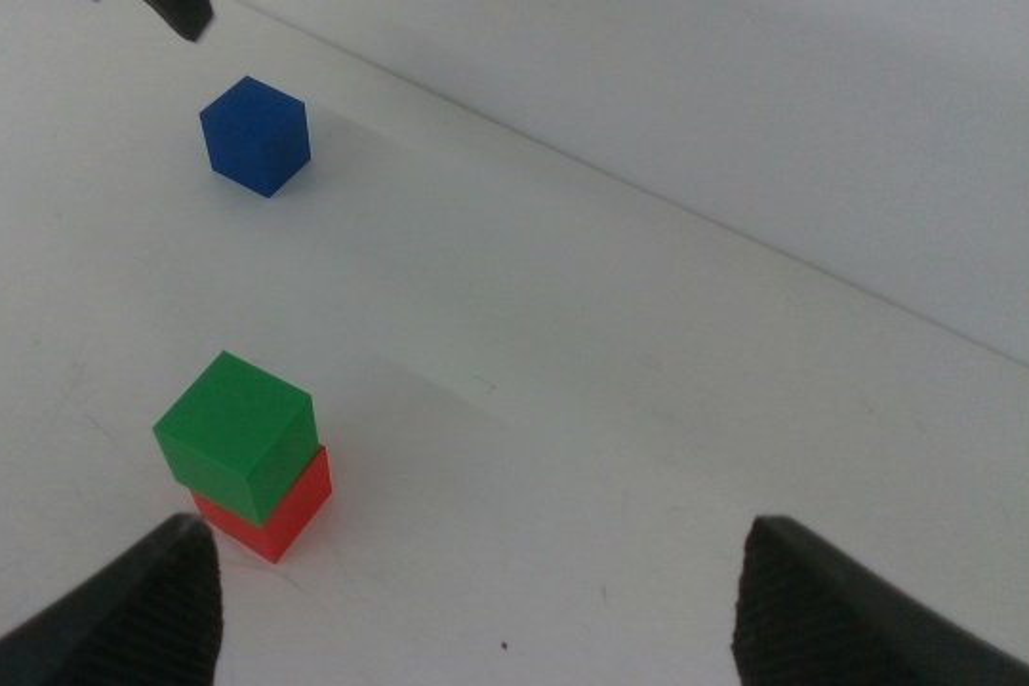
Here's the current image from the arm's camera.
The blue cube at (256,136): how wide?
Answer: 78 mm.
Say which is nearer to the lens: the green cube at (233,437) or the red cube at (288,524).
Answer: The green cube.
